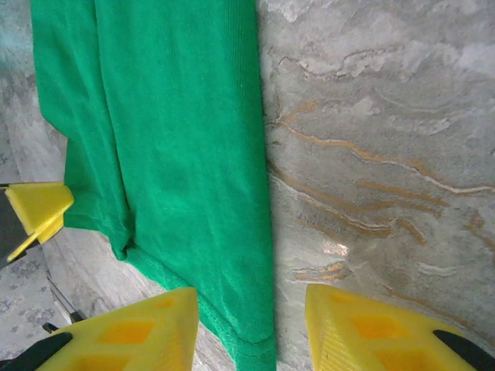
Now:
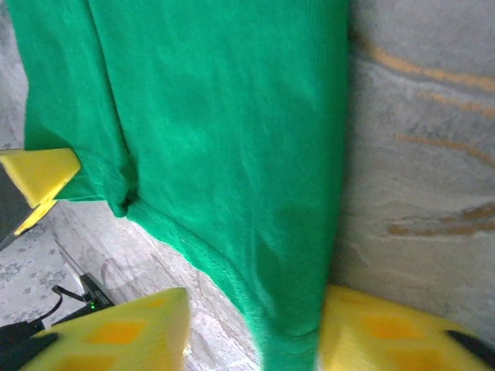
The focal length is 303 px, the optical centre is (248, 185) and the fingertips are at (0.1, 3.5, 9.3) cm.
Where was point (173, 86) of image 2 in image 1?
[164, 166]
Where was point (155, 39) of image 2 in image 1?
[152, 134]
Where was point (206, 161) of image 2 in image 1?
[186, 221]
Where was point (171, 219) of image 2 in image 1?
[160, 262]
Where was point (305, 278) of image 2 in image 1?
[257, 304]
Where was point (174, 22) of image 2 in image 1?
[166, 128]
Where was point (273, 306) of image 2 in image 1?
[238, 325]
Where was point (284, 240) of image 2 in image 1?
[240, 280]
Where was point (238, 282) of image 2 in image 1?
[211, 311]
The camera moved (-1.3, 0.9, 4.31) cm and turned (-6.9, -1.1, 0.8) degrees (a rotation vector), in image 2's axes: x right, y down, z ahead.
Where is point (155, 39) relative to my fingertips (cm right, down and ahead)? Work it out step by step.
In image 1: (152, 134)
Lens distortion: small
Corrected for the turn = (152, 134) rotated by (6.9, 1.1, -0.8) degrees = (155, 97)
Shift in y = 97 - 39 = 58 px
Pixels from centre = 97 - 185 = -88 px
Depth = (focal length · move down - pixels from centre · move ahead) / shift = (303 · 0.9 - (-88) · 4.31) / 58 = (272.7 - (-379.28)) / 58 = 651.98 / 58 = 11.2 cm
Right of the camera = (x - centre x) · depth / focal length = (155 - 248) · 11.2 / 303 = -3.4 cm
Down from the camera = (y - centre y) · depth / focal length = (39 - 185) · 11.2 / 303 = -5.4 cm
Offset = (right, down, depth) - fingertips = (-3.4, -5.4, 11.2) - (0.1, 3.5, 9.3) = (-3.5, -8.9, 1.9) cm
Between the fingers? no
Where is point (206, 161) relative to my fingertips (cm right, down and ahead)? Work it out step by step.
In image 1: (186, 221)
Lens distortion: small
Corrected for the turn = (186, 221) rotated by (6.9, 1.1, -0.8) degrees = (193, 185)
Shift in y = 185 - 161 = 24 px
Pixels from centre = 185 - 185 = 0 px
Depth = (focal length · move down - pixels from centre · move ahead) / shift = (303 · 0.9 - 0 · 4.31) / 24 = (272.7 - 0) / 24 = 272.7 / 24 = 11.4 cm
Right of the camera = (x - centre x) · depth / focal length = (206 - 248) · 11.4 / 303 = -1.6 cm
Down from the camera = (y - centre y) · depth / focal length = (161 - 185) · 11.4 / 303 = -0.9 cm
Offset = (right, down, depth) - fingertips = (-1.6, -0.9, 11.4) - (0.1, 3.5, 9.3) = (-1.7, -4.4, 2.1) cm
Between the fingers? no
